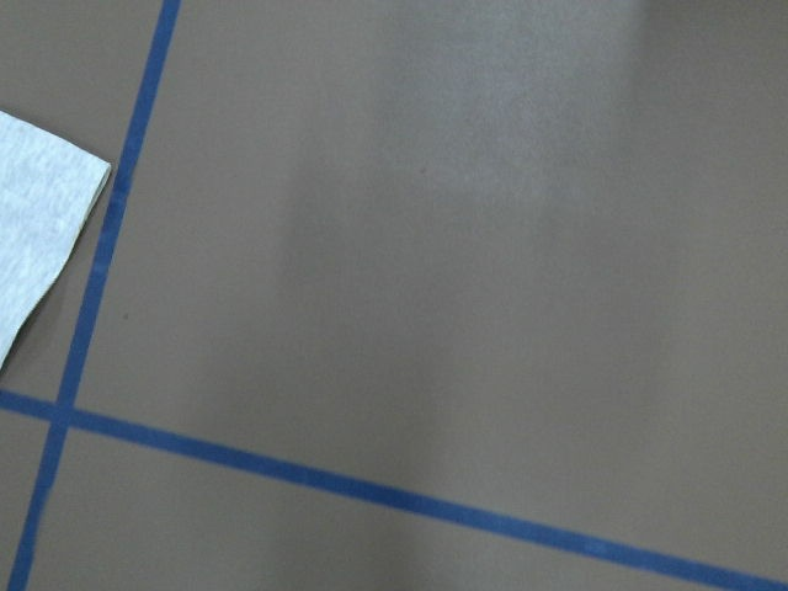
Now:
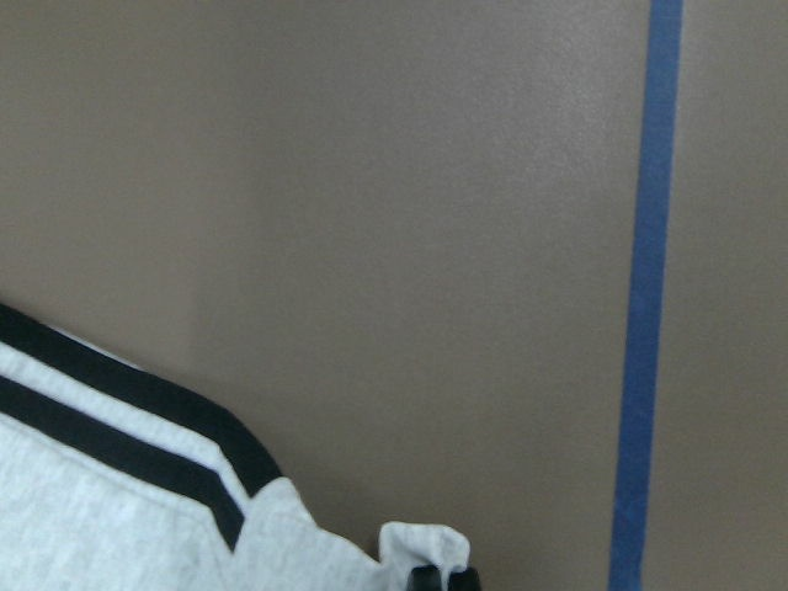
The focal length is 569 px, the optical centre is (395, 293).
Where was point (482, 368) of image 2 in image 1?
[69, 61]
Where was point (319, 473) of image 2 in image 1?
out of view
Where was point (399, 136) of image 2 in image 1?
out of view
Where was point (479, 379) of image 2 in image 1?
[66, 68]
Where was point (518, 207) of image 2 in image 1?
out of view
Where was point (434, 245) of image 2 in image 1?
out of view
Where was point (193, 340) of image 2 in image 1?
out of view
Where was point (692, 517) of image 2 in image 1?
[167, 153]
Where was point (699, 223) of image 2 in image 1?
out of view
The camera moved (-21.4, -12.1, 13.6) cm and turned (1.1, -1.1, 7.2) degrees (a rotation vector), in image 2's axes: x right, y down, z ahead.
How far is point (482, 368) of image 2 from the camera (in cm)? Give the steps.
Same point in image 1: (69, 61)
Lens distortion: small
With the camera's turn undone = (69, 61) rotated by (-1.1, 1.1, -7.2) degrees = (60, 117)
Disparity in x = 60 - 482 = -422 px
Pixels from centre = 60 - 395 = -335 px
Depth = (focal length × move right - pixels from centre × move ahead) / disparity = (569 × (-21.4) - (-335) × 13.6) / (-422) = (-12176.6 - (-4556)) / (-422) = -7620.6 / (-422) = 18.1 cm
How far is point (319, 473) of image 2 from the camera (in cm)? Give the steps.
Same point in image 1: out of view, so can't triangulate
Depth by eye ≈ 18.1 cm
